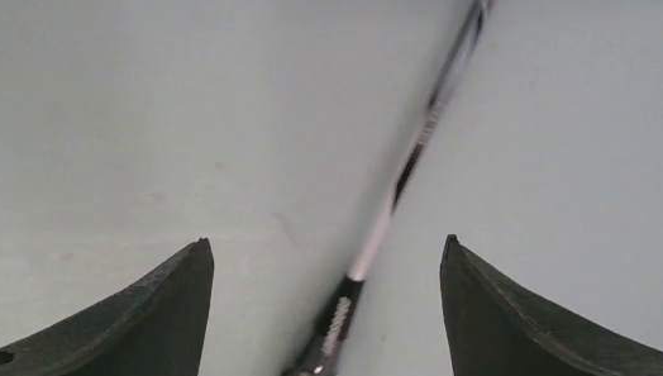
The distance from the camera to the point at 439,322 is 25.5cm.
Going straight from the point at 49,350 to the point at 439,322 covers 20.3cm.
Looking through the camera, the point at 566,142 is about 22.0cm away.
As for the point at 609,177 and the point at 432,353, the farther away is the point at 432,353.
